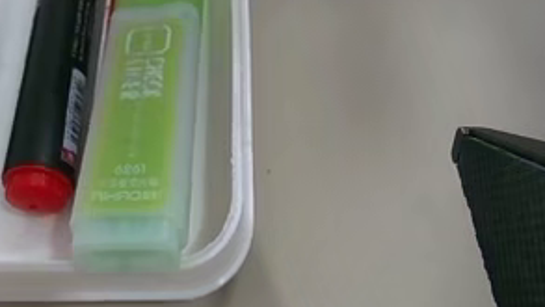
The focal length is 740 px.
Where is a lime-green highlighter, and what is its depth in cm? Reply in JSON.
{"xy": [132, 200], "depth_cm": 16.7}
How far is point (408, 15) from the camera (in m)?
0.215
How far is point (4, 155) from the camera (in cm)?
20.5
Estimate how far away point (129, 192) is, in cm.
16.9
